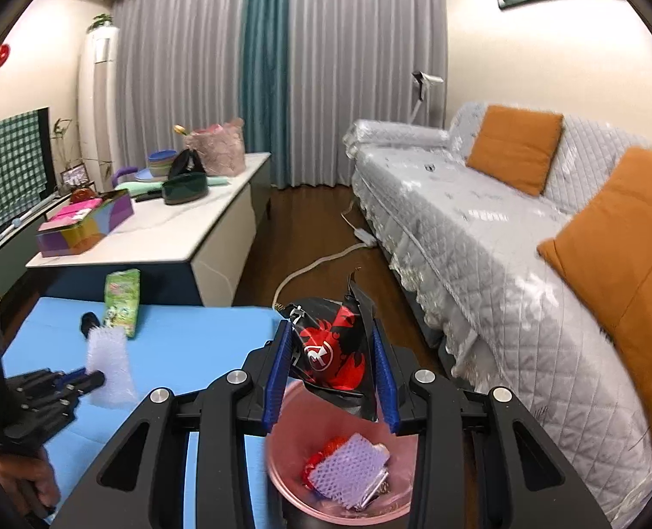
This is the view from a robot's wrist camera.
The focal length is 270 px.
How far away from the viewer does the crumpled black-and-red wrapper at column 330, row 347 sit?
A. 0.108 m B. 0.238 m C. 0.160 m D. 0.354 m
A
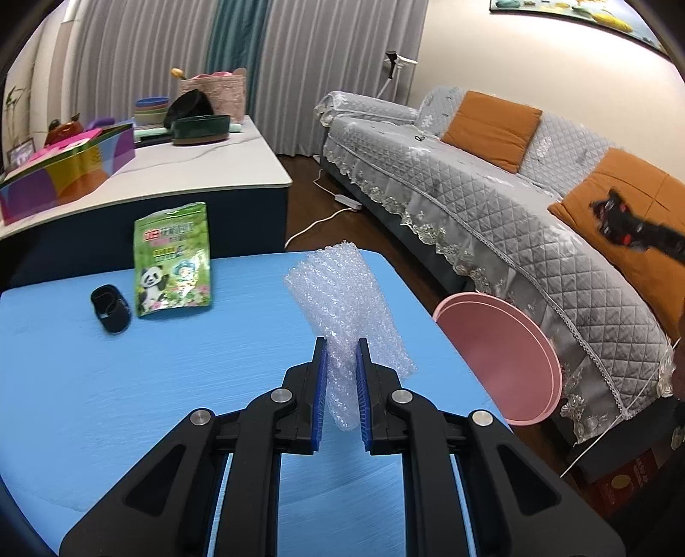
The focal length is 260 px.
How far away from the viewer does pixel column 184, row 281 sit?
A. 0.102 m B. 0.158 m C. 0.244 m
C
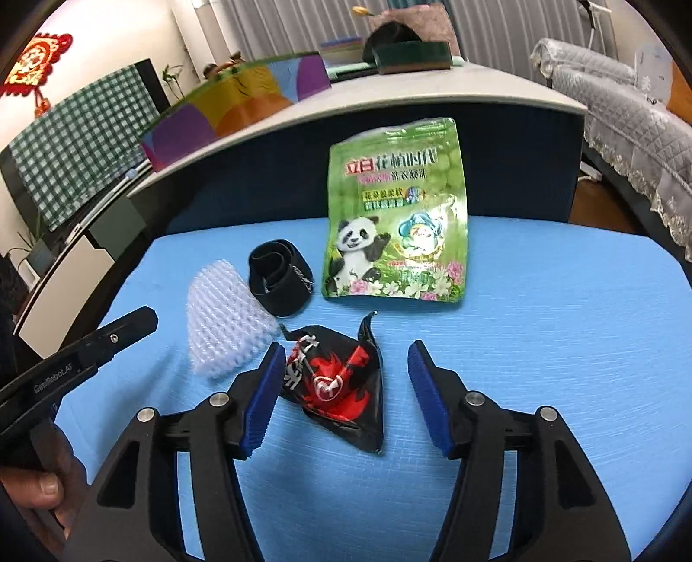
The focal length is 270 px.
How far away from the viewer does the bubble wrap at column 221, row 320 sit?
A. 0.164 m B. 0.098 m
A
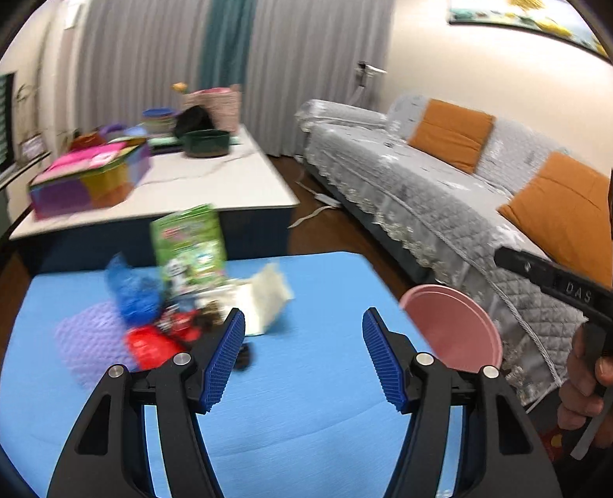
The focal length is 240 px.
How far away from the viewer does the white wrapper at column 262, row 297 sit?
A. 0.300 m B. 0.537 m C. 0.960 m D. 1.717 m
A
